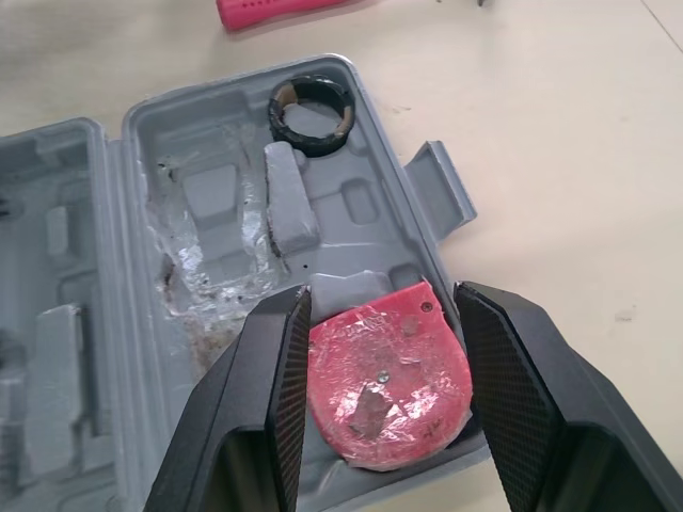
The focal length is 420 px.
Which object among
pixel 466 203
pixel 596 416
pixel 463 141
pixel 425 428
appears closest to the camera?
pixel 596 416

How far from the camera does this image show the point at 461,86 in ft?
0.800

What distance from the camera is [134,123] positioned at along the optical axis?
0.207 m

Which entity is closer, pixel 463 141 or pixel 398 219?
pixel 398 219

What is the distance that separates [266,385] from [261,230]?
0.140 metres

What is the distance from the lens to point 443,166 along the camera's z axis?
0.571 feet

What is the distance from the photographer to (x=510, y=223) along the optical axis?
0.207m

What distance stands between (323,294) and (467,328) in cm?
9.3

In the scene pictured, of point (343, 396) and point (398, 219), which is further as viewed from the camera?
point (398, 219)

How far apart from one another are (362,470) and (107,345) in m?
0.109

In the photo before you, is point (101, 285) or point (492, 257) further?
point (492, 257)

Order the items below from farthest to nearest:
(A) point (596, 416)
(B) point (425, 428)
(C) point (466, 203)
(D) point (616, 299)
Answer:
(D) point (616, 299) > (C) point (466, 203) > (B) point (425, 428) > (A) point (596, 416)

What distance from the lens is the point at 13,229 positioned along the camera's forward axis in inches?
7.81

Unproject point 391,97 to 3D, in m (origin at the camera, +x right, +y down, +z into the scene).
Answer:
(0.026, -0.091, 0.242)

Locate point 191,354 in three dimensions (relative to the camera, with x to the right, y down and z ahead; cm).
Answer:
(-6.3, 4.0, 17.0)

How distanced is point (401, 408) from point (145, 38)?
0.265m

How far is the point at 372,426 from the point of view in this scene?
15.1 centimetres

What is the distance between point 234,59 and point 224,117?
54 millimetres

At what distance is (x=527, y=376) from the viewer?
0.206 ft

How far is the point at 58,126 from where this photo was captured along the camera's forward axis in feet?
0.669

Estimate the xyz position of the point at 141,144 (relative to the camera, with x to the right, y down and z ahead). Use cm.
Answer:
(-10.2, -5.6, 20.7)

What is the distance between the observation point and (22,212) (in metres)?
0.202
